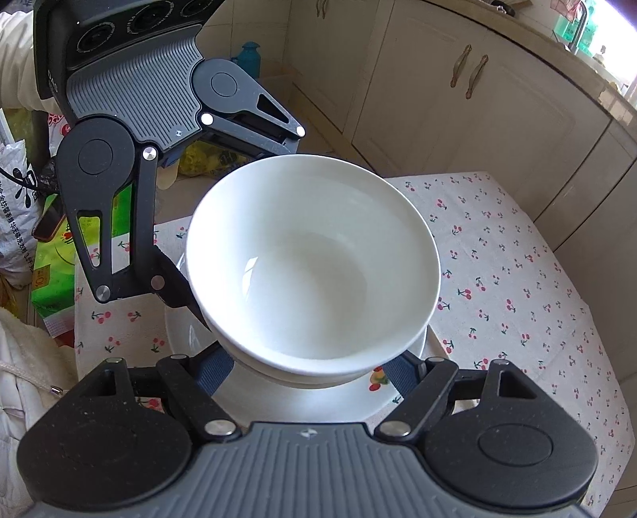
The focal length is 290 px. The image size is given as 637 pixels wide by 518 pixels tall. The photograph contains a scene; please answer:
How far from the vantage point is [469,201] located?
1.181ft

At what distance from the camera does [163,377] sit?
7.9 cm

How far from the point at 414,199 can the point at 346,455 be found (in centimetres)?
34.2

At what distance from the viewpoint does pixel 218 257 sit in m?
0.122

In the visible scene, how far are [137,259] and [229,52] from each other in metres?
1.685

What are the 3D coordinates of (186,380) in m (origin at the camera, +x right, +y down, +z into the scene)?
(-0.035, 0.031, 0.077)

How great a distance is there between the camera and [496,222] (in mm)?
345

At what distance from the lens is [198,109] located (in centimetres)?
13.8

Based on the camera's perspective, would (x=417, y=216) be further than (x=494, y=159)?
No

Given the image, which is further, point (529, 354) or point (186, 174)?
point (186, 174)

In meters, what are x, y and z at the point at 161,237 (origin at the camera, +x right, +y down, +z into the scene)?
(-0.142, -0.035, 0.259)

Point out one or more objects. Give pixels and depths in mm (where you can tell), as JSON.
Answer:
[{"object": "green box", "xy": [52, 279]}, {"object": "plate", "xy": [358, 403], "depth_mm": 177}]

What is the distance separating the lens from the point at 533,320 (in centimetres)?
27.0

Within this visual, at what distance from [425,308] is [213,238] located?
9.0cm

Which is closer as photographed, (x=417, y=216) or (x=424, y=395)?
(x=424, y=395)

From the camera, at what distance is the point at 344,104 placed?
1113 mm

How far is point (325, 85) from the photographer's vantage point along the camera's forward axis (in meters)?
1.176

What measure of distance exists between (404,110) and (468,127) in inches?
10.38
